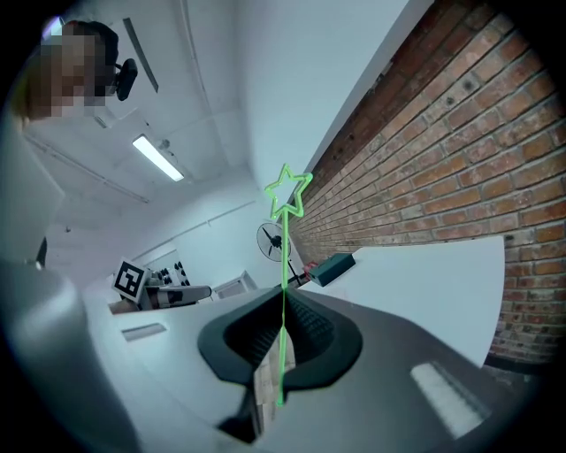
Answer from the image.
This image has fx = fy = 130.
Question: How far do you reckon the surface at x=187, y=268 is from the surface at x=400, y=240? Use meters. Just the number.
Answer: 3.66

Question: What's the distance between the surface at x=328, y=257 and the surface at x=246, y=147? Use meters. Just the number.
Answer: 2.56

Question: Could you figure out which of the surface at x=328, y=257 and the surface at x=400, y=240 is farther away?
Answer: surface at x=328, y=257

Question: Depth to the surface at x=246, y=147, please. Use meters. Just the number.
Answer: 2.47

Question: distance from camera to the surface at x=187, y=268? Use meters. Just the number.
Answer: 2.62

Question: Going by depth from the camera, is the surface at x=229, y=283 the nearer one relative to the surface at x=228, y=212? (Y/N)
Answer: Y

Question: What distance is the surface at x=176, y=233 from the camera at? Use meters. Just the number.
Answer: 2.69

Question: How far is it from the surface at x=229, y=283 over to the surface at x=228, y=212? Use meters. Just the number.
Answer: 1.57

